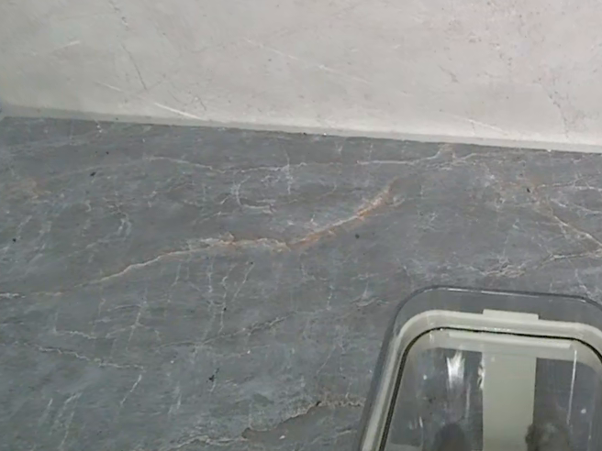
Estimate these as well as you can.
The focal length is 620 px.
### What margin of depth does point (237, 261) have over point (325, 365)?
0.072 m

### What margin of depth does point (312, 18) have over point (201, 400)?
0.133 m

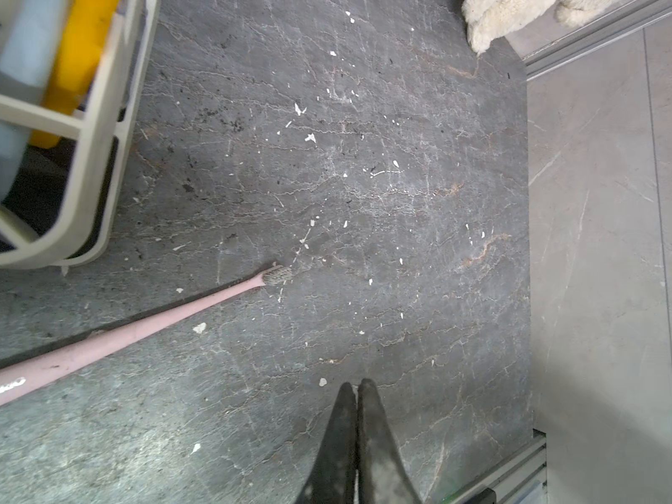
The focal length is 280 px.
### What margin of depth does point (561, 472) have over point (219, 426)?
0.295 m

### What margin of depth does point (640, 172) have over point (238, 347)?
0.230 m

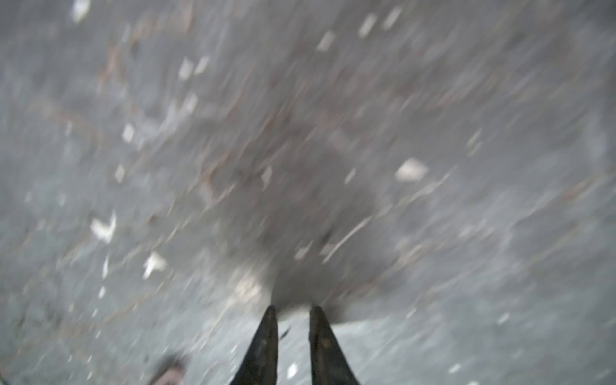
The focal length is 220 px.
### What margin of depth does point (268, 304) have over point (500, 58)?
0.029 m

